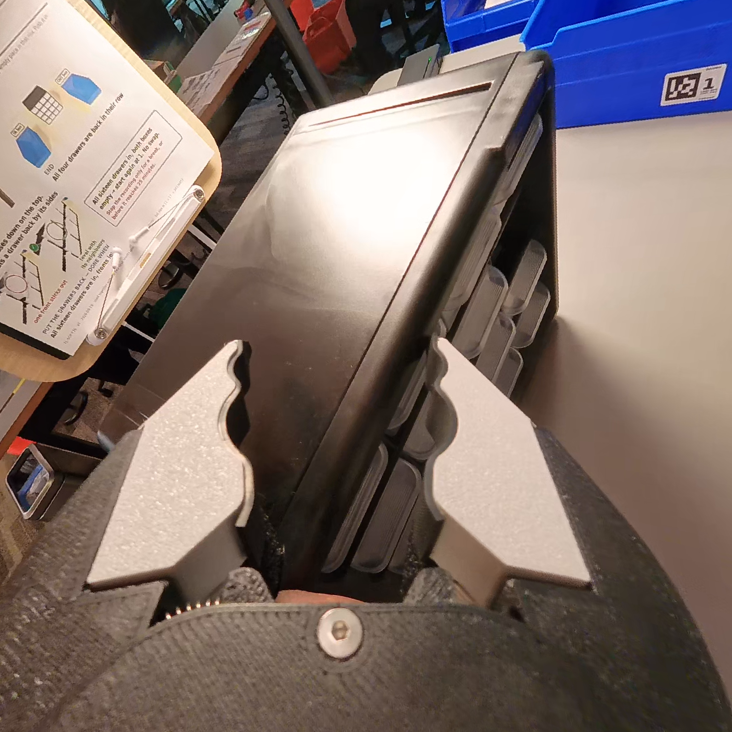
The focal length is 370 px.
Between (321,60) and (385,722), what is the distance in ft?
11.794

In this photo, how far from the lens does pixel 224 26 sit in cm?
192.1

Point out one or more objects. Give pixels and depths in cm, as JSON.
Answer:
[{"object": "wooden board", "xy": [197, 172], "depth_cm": 42.9}, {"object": "pale table", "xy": [672, 371], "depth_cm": 29.1}, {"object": "black cabinet", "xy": [352, 238], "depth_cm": 17.8}]

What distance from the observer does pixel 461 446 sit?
87 millimetres

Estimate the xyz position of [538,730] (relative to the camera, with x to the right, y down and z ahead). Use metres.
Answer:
(0.019, 0.042, 0.042)

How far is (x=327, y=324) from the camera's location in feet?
0.519

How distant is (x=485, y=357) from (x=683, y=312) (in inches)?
7.15

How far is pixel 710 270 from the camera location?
31.5cm

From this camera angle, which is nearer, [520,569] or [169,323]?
[520,569]

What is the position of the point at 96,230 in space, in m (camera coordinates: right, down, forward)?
(-0.280, -0.138, 0.370)

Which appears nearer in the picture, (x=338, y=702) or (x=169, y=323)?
(x=338, y=702)

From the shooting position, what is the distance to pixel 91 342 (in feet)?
1.238

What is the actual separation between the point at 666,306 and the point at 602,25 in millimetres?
251

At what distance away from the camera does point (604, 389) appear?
304 millimetres

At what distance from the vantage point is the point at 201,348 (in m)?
0.190

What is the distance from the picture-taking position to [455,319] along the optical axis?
197 millimetres

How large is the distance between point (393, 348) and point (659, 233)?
0.333 m
